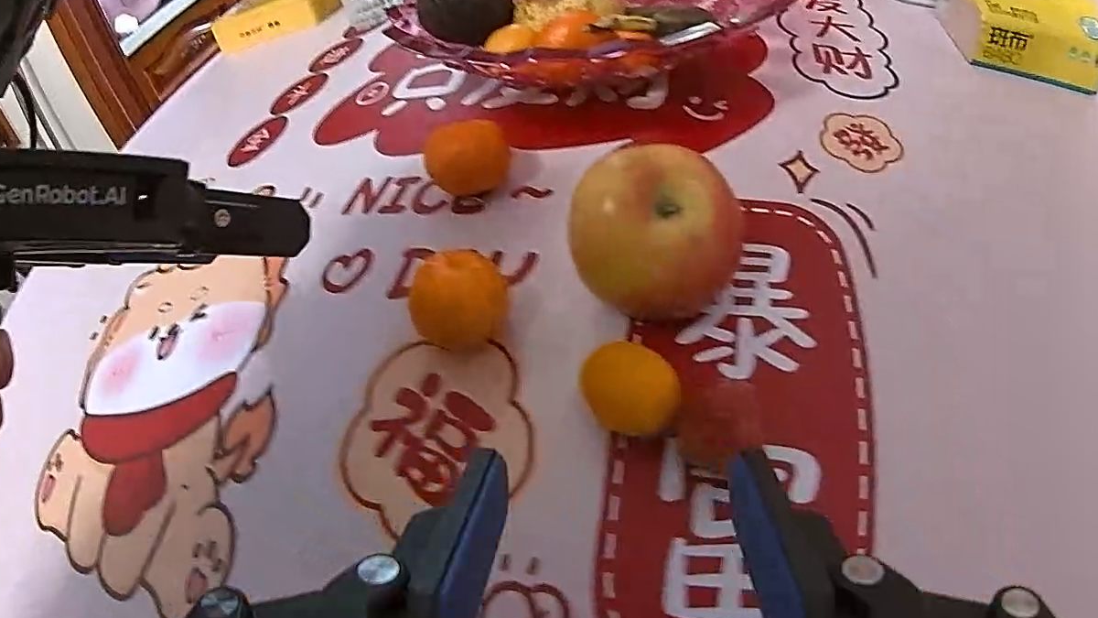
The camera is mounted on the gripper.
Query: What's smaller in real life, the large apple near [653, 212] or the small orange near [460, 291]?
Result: small orange
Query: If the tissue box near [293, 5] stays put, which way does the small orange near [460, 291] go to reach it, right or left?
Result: left
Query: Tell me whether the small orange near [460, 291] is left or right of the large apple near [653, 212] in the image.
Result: left
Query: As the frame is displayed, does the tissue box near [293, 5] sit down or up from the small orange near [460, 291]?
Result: up
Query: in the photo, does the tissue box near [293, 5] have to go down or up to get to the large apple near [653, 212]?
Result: down
